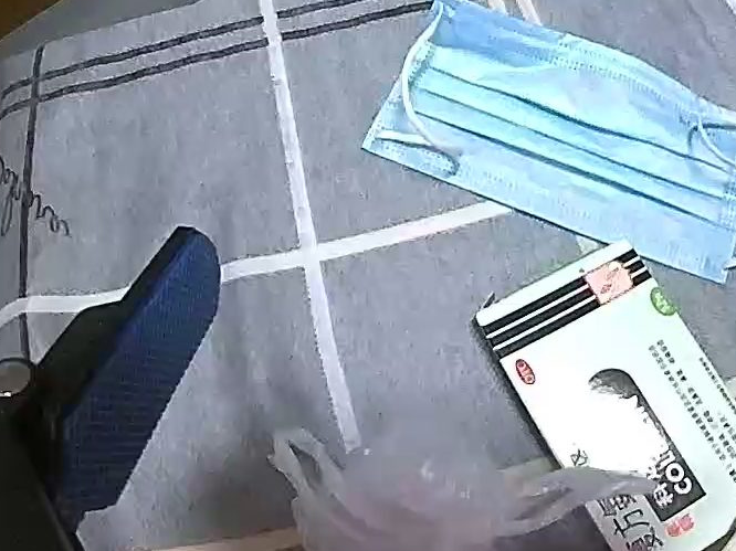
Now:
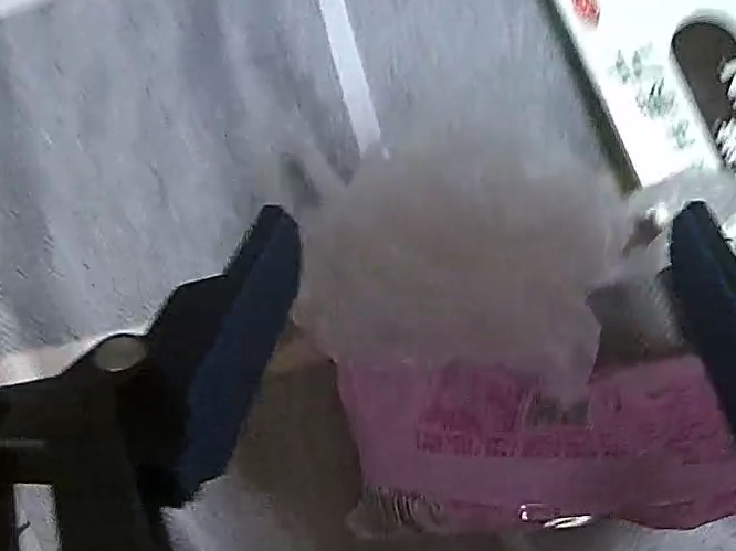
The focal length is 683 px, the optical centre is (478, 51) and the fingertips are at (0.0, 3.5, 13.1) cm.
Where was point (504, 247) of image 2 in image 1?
[442, 511]
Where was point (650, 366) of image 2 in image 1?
out of view
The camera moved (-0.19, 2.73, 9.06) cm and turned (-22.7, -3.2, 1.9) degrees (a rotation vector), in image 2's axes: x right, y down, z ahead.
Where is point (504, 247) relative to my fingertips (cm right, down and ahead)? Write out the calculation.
In image 1: (442, 511)
Lens distortion: too large to triangulate
Estimated depth ≈ 12.4 cm
Right of the camera = (x - centre x) × depth / focal length = (504 - 478) × 12.4 / 683 = 0.5 cm
Down from the camera = (y - centre y) × depth / focal length = (247 - 51) × 12.4 / 683 = 3.6 cm
From the fingertips = (right, down, depth) - fingertips = (0.5, 3.6, 12.4) - (0.0, 3.5, 13.1) = (0.5, 0.1, -0.7) cm
Would the fingertips close on that exact spot? yes
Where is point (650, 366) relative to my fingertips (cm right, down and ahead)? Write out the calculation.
In image 1: out of view, so can't triangulate
Estimated depth ≈ 13.9 cm
Right of the camera ≈ 3.9 cm
Down from the camera ≈ 7.1 cm
From the fingertips = (right, down, depth) - fingertips = (3.9, 7.1, 13.9) - (0.0, 3.5, 13.1) = (3.9, 3.6, 0.8) cm
Would the fingertips close on that exact spot? no
